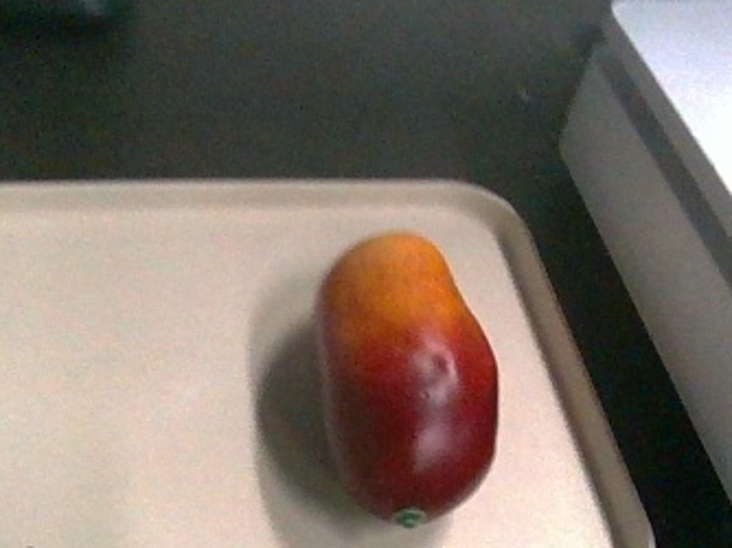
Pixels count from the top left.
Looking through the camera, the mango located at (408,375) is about 27.1cm away.
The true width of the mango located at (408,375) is 5.7cm.
